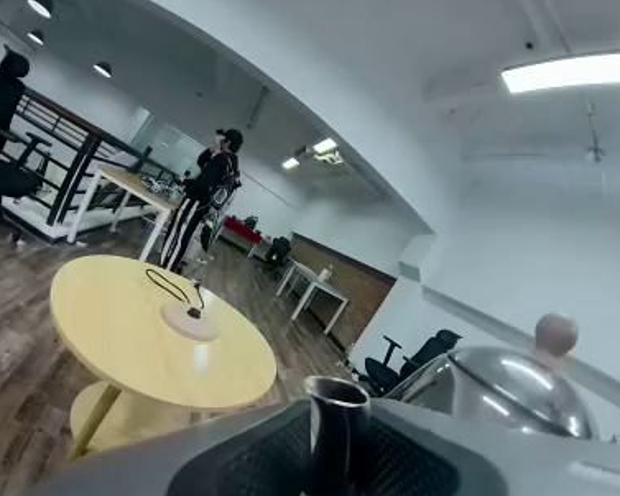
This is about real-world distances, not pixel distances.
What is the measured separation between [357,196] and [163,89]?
176.96 inches

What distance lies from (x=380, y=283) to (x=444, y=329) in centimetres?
140.6

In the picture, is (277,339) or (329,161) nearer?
(277,339)

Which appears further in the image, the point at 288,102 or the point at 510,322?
the point at 288,102

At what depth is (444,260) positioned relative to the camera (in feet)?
8.647

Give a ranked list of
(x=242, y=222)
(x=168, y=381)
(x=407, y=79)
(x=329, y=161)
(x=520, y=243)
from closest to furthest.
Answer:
(x=168, y=381), (x=520, y=243), (x=407, y=79), (x=329, y=161), (x=242, y=222)

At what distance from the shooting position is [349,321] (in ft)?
11.941

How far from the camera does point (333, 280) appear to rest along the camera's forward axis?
4.499 m

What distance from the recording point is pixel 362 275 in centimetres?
393.2

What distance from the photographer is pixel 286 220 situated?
19.540ft

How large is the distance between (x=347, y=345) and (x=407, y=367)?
138.6cm

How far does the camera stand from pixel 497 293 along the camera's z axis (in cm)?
194.5

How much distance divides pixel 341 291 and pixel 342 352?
1.090 meters

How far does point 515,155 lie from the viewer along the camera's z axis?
224.7 cm

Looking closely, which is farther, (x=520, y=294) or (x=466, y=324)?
(x=466, y=324)

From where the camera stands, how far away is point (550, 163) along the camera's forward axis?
1.926m

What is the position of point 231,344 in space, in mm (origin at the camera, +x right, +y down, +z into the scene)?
(-215, 251, 620)

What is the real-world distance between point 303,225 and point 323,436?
19.182ft

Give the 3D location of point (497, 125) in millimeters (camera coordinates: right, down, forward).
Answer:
(1967, -1411, 2180)

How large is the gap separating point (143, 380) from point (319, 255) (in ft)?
16.098

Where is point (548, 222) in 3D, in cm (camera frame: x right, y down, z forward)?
(229.0, -34.0, 181.7)

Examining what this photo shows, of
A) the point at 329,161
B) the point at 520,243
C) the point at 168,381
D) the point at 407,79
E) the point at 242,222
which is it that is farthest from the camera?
the point at 242,222

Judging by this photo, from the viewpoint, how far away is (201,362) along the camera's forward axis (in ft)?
1.552
